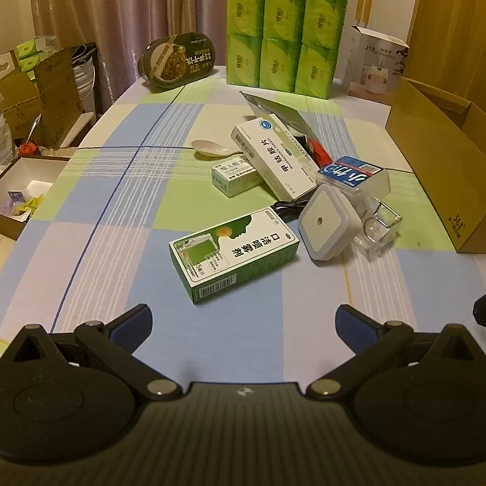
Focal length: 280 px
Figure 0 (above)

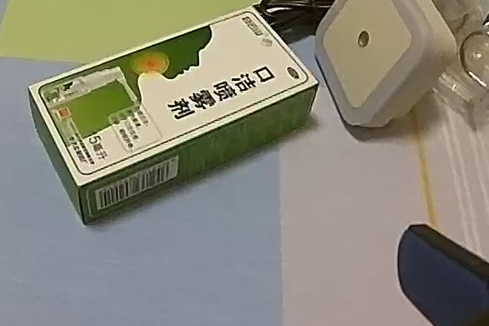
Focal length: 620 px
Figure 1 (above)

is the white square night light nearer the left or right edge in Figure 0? Right
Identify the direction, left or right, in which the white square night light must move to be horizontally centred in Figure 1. Left
